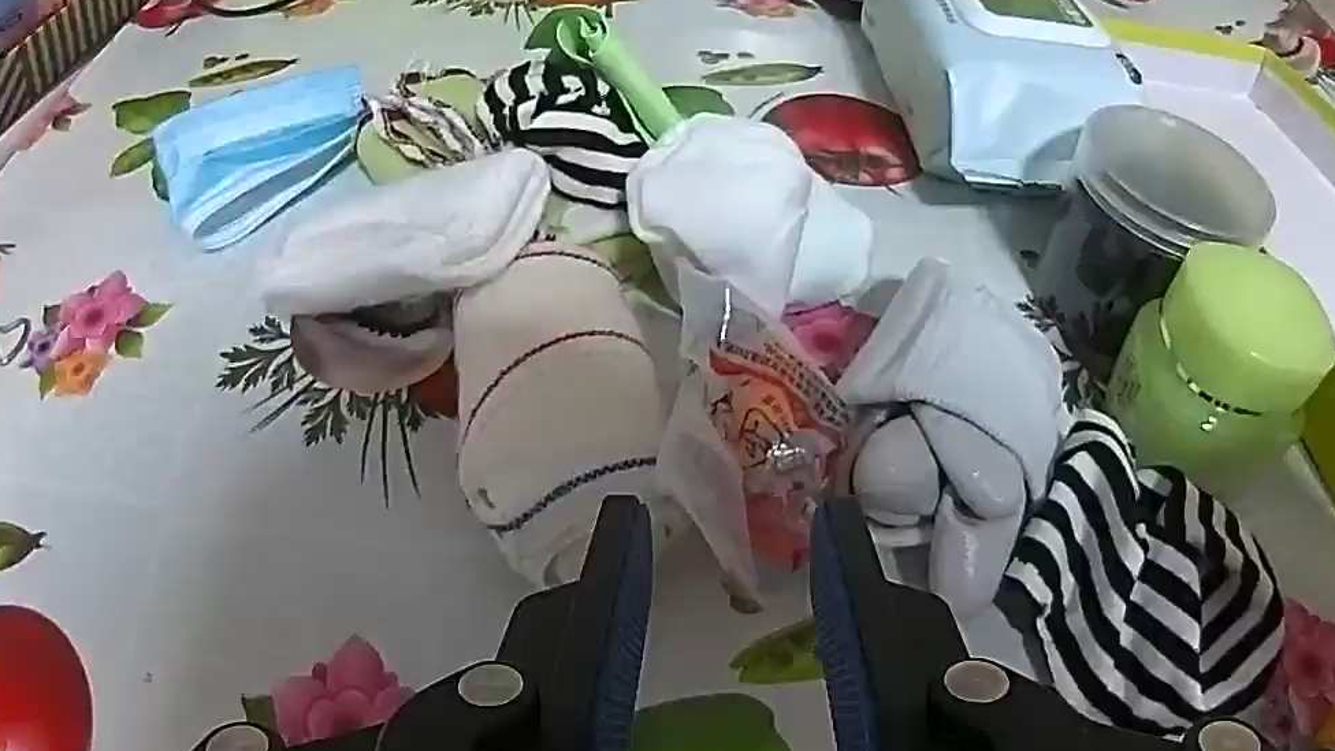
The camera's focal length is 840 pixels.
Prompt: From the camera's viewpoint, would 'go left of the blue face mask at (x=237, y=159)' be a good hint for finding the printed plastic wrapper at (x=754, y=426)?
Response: no

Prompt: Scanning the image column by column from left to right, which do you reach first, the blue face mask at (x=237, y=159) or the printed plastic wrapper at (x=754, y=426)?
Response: the blue face mask

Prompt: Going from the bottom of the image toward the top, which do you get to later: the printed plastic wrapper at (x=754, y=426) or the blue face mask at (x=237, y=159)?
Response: the blue face mask

